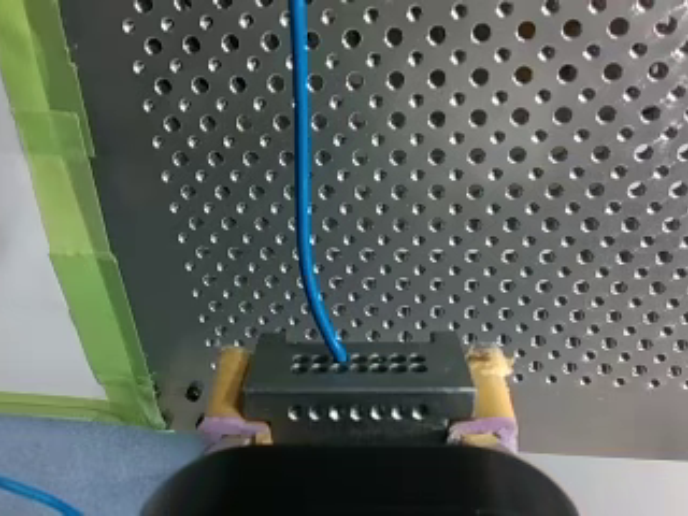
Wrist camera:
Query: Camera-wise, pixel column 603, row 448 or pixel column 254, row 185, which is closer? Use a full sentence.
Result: From the camera's viewpoint, the closer of pixel column 603, row 448 and pixel column 254, row 185 is pixel column 254, row 185.
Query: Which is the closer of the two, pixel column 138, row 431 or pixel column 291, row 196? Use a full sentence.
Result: Comparing how far pixel column 138, row 431 and pixel column 291, row 196 are from the camera, the nearer is pixel column 291, row 196.
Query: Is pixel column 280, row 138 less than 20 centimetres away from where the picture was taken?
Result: no
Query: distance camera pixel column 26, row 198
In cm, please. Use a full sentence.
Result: Measured from the camera, pixel column 26, row 198 is 39.0 centimetres away.
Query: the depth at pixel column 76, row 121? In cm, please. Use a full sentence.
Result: The picture puts pixel column 76, row 121 at a depth of 35.6 centimetres.
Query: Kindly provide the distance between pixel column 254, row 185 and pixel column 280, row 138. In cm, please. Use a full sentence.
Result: As the crow flies, pixel column 254, row 185 to pixel column 280, row 138 is 3.3 centimetres.
